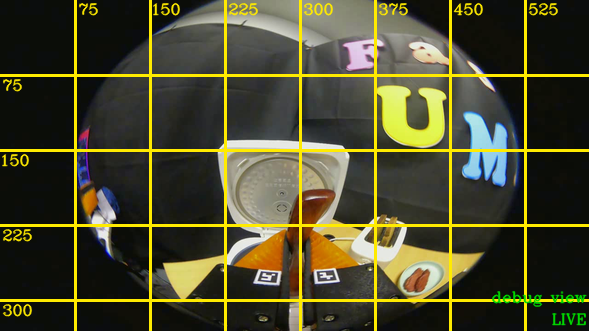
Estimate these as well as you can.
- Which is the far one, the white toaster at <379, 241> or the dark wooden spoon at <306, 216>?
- the white toaster
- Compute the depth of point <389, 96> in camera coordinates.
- 527 mm
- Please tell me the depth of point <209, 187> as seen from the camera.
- 804 mm
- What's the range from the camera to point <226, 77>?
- 742 mm
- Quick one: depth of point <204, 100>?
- 690 mm
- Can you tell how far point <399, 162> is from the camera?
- 541 mm
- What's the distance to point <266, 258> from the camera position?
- 85 mm
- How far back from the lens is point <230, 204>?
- 268 mm
